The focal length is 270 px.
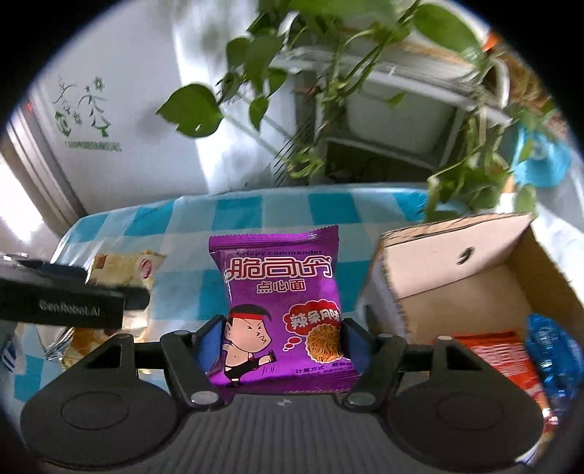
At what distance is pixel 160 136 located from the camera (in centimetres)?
28.0

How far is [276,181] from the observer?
1.632ft

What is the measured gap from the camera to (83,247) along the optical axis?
0.916ft

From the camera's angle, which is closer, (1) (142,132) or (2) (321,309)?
(2) (321,309)

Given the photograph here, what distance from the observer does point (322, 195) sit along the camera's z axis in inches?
12.93

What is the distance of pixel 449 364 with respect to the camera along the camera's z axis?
7.0 centimetres

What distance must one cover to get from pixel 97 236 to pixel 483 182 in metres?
0.449

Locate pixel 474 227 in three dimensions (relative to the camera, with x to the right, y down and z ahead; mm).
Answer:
(144, -16, 168)

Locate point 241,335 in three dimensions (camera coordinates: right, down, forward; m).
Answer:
(-0.020, 0.041, 0.123)

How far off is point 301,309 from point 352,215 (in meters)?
0.198

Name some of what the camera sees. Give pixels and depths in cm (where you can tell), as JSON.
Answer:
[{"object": "blue pack", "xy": [551, 350]}, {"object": "purple packet", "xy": [283, 314], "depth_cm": 13.0}, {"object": "orange pack", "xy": [500, 354], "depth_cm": 13.4}, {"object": "checked cloth", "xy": [190, 233], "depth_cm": 28.8}, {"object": "box", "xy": [456, 277], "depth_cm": 20.9}]

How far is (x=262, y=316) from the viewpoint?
0.425 ft

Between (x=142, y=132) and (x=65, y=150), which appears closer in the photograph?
(x=142, y=132)

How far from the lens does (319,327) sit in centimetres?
12.6

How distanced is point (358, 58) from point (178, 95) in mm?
152

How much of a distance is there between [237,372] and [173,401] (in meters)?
0.065

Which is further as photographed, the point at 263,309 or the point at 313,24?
the point at 313,24

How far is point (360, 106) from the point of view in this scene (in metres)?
0.449
